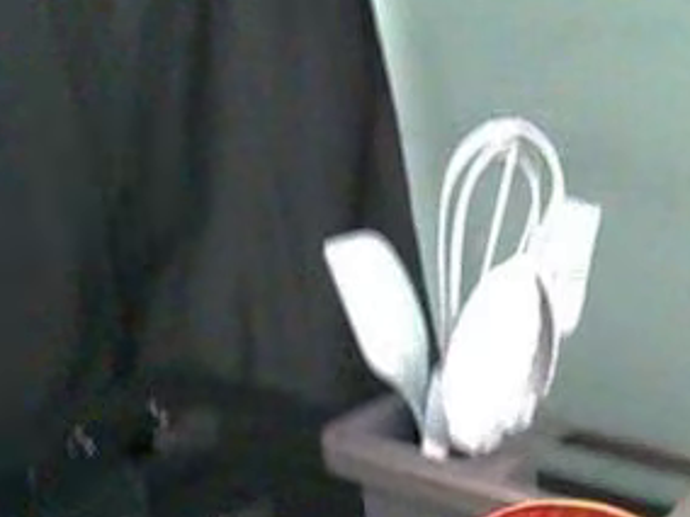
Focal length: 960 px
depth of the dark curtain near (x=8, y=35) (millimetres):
862
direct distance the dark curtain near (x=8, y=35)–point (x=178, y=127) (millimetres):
172
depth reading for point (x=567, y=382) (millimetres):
1012
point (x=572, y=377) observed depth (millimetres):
1004
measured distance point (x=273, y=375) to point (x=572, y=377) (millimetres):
321
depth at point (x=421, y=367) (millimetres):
390
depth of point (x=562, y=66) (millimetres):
909
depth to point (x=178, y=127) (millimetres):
969
